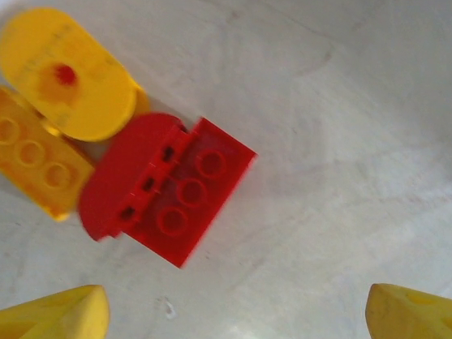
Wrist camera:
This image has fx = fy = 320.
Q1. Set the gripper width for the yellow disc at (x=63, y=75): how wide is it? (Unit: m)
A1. 0.038m

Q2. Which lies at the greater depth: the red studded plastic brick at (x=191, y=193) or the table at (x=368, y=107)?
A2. The table

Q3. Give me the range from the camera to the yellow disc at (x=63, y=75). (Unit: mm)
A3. 132mm

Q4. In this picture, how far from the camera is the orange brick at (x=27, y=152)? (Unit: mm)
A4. 151mm

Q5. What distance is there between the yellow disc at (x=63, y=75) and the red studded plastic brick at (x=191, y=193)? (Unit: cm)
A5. 7.4cm

